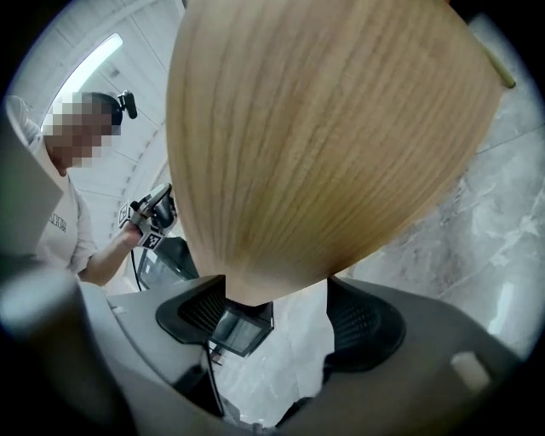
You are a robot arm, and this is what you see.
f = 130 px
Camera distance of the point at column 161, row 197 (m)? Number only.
0.29

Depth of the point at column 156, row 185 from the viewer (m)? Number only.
1.80

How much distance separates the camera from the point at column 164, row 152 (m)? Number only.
1.70

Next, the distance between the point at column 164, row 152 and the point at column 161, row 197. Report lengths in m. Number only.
2.37

